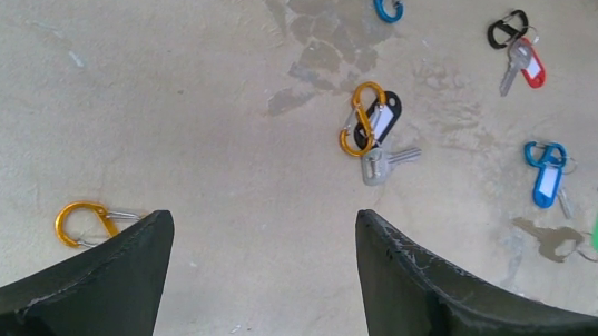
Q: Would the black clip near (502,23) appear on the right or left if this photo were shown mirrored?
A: left
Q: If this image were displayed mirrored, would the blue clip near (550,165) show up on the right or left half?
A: left
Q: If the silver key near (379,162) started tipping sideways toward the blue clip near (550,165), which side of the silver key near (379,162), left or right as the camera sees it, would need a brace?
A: right
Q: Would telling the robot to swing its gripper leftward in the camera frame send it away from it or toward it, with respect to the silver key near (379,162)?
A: away from it
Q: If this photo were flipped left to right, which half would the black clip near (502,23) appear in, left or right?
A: left
